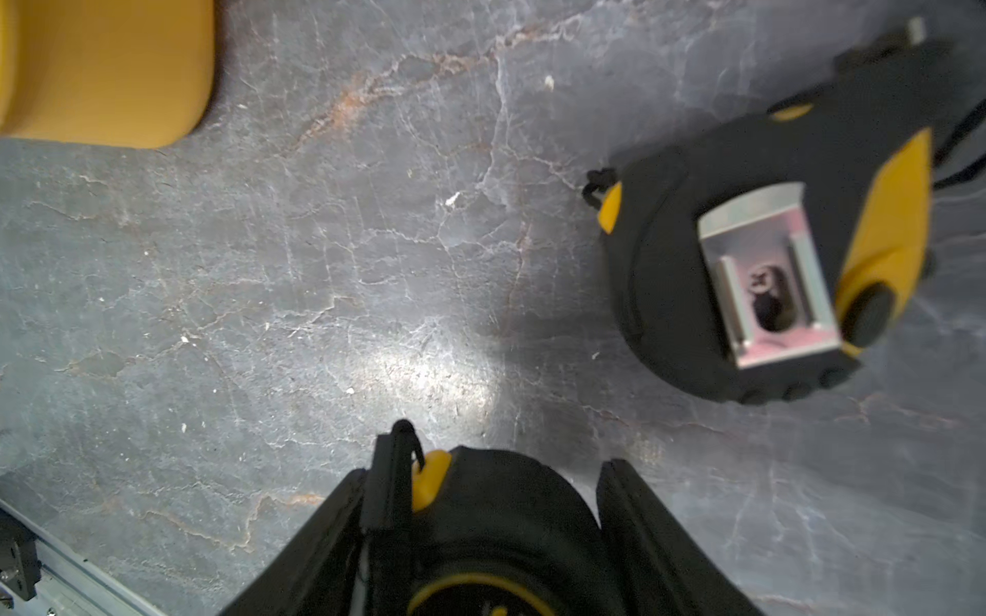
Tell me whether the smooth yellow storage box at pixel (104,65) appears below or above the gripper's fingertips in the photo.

above

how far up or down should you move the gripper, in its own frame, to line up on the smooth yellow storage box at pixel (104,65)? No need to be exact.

0.10 m up

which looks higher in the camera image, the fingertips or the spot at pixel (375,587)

the fingertips

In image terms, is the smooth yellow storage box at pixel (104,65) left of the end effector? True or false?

true

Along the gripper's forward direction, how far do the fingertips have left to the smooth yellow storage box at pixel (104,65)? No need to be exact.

~0.07 m

